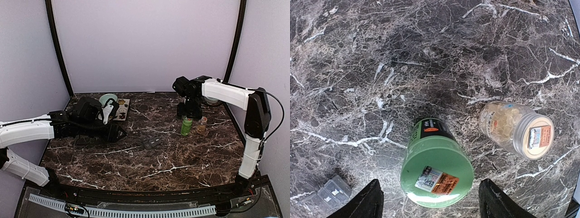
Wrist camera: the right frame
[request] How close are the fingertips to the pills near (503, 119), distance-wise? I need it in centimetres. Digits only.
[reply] 9.2
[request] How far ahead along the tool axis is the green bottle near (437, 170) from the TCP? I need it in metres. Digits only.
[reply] 0.005
